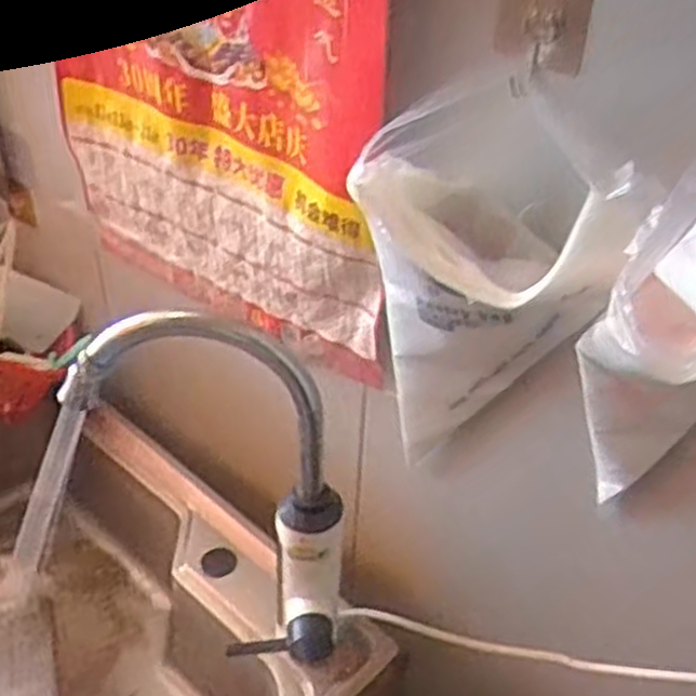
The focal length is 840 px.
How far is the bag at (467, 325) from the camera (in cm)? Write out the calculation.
Opposite edges: (396, 401), (662, 187)
Physical size ≈ 25.8 cm
Size in pixels = √((662 - 396)² + (401 - 187)²) = 341 px
Depth = focal length · physical size / size in pixels = 840 · 25.8 / 341 = 63.6 cm
